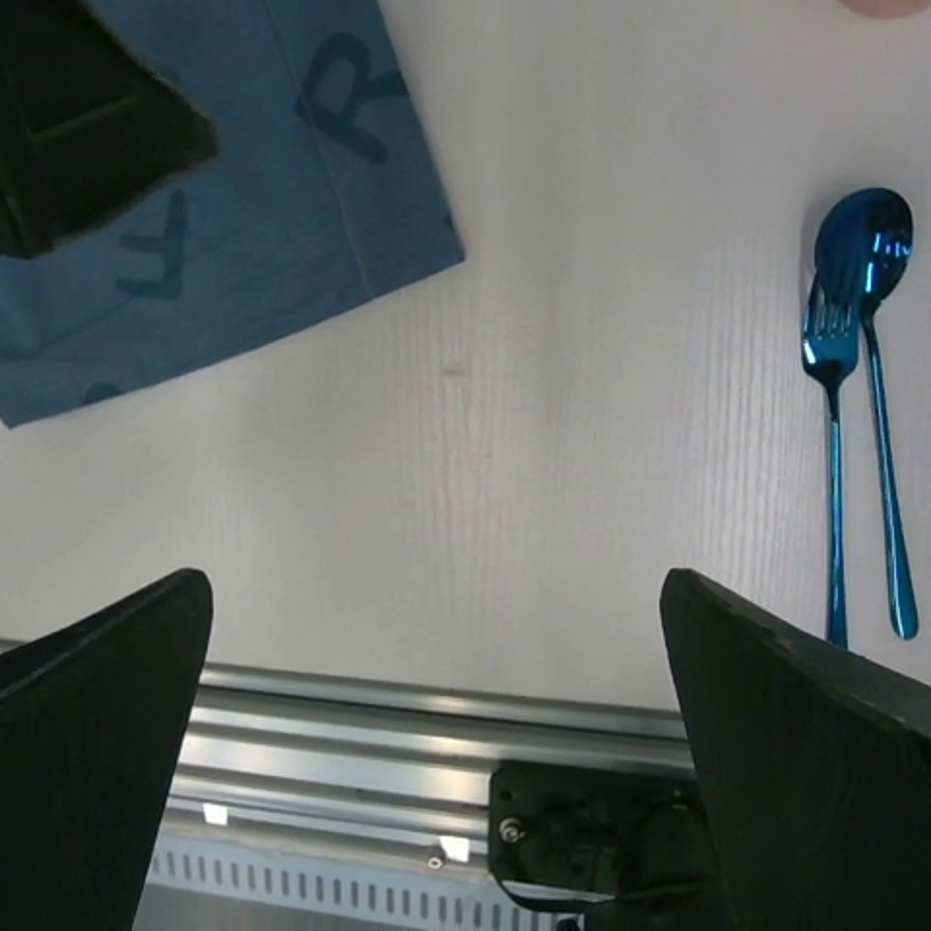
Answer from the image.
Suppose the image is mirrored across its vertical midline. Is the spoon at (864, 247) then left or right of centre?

Left.

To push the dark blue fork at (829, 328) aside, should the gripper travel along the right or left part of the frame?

Right.

